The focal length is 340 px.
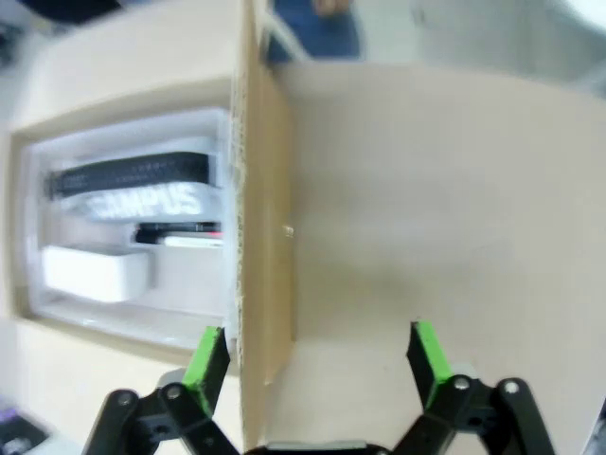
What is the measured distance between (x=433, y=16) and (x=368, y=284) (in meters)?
1.276

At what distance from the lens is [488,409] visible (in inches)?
3.30

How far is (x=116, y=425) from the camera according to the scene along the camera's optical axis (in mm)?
74

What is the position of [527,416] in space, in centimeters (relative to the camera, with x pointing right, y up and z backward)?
(6.1, -5.0, -7.1)

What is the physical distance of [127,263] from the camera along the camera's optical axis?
322 mm

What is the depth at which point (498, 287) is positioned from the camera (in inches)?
12.23

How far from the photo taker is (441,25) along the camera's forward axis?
3.629ft

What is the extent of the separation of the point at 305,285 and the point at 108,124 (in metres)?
0.290

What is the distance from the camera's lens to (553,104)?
0.296 meters

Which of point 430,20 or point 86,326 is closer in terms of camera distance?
point 86,326

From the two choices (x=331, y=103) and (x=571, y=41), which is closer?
(x=331, y=103)

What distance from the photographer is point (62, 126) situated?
32.9 centimetres

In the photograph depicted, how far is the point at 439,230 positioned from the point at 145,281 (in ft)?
1.053

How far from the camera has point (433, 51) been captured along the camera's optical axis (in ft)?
3.664

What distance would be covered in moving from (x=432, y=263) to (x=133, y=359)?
0.987 feet

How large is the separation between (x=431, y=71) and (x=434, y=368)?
0.320m

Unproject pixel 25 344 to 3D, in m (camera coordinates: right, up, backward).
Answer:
(-0.358, -0.139, -0.314)

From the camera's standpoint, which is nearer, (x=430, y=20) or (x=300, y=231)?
(x=300, y=231)

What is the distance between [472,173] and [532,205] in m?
0.076

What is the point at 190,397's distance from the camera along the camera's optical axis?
0.298 ft

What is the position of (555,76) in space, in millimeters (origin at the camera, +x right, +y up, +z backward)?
(1006, 643, -1031)
